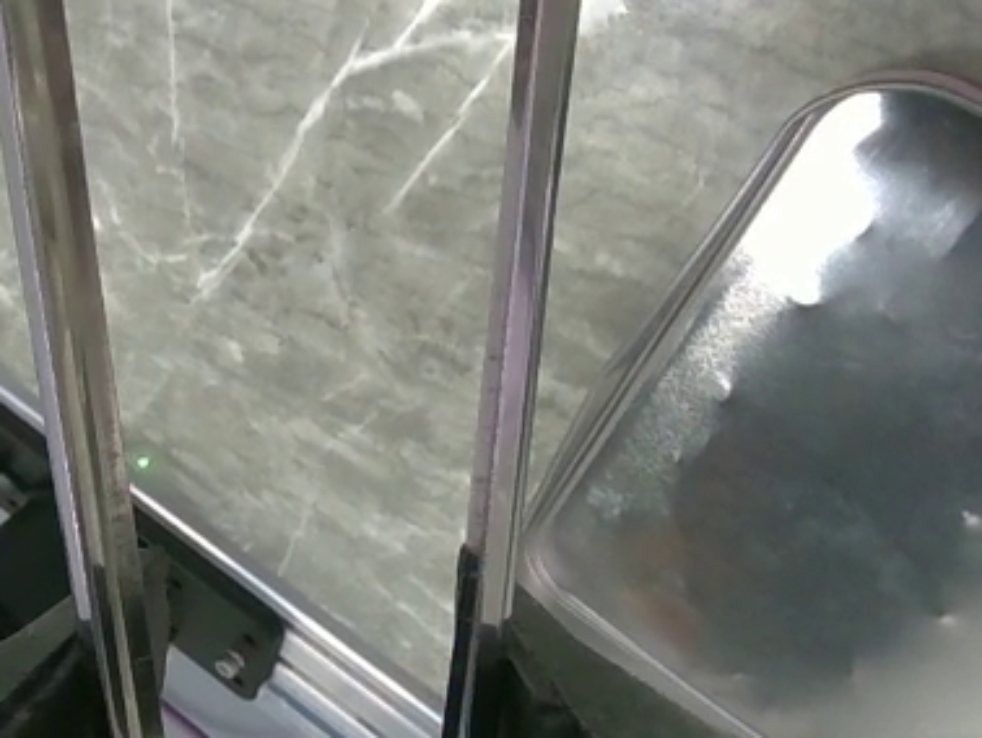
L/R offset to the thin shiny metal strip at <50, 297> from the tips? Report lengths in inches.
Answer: left 0.8
